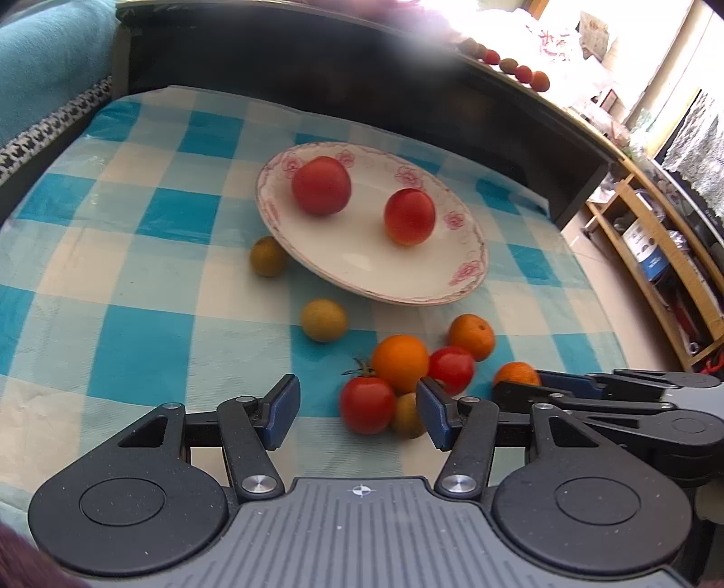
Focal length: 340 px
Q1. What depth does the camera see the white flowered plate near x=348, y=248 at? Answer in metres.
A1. I'd estimate 0.244 metres.

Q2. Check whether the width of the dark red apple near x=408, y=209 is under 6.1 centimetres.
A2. Yes

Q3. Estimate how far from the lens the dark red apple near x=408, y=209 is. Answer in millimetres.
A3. It's roughly 243 millimetres from the lens.

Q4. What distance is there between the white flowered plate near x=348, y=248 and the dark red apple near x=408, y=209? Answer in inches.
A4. Somewhere around 2.1 inches.

